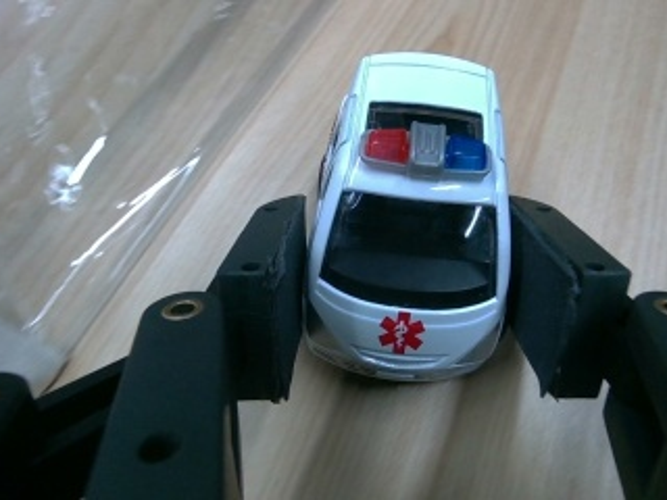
Q: The white toy ambulance at pixel (413, 251) and the spot at (5, 157): which one is nearer to the camera?
A: That's the white toy ambulance at pixel (413, 251).
Q: The spot at (492, 246) and the spot at (132, 115): which one is nearer to the camera?
A: That's the spot at (492, 246).
Q: The spot at (5, 284) and the spot at (593, 348): which one is nearer to the camera?
A: That's the spot at (593, 348).
Q: If you stretched a string from the white toy ambulance at pixel (413, 251) straight to the spot at (132, 115), how long would it be?
A: Somewhere around 10.3 cm.
Q: What's the length of the vector from the spot at (5, 157) to the spot at (5, 284)?
A: Straight line: 4.1 cm.
Q: distance from camera to the spot at (486, 23)?
A: 15.2 cm, roughly.
